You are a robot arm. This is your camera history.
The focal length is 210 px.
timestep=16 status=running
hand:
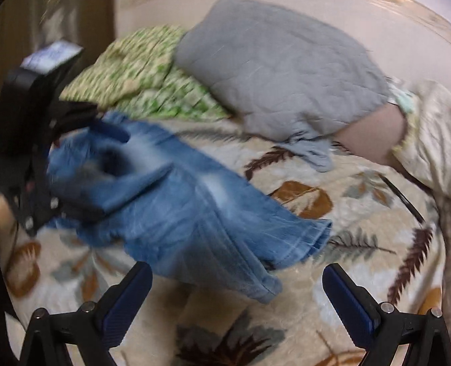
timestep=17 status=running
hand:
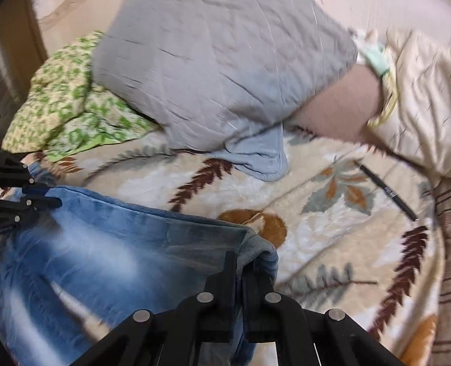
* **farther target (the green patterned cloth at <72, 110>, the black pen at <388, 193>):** the green patterned cloth
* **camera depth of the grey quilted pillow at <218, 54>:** 0.269 meters
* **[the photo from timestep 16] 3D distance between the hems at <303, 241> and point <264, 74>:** 0.352 meters
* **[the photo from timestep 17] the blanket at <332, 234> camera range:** 0.242 meters
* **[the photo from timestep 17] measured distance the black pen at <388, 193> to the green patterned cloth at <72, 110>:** 0.716 meters
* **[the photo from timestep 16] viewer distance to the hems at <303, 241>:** 0.210 meters
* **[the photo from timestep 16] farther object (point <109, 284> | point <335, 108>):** point <335, 108>
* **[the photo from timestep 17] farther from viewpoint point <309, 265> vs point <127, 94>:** point <127, 94>
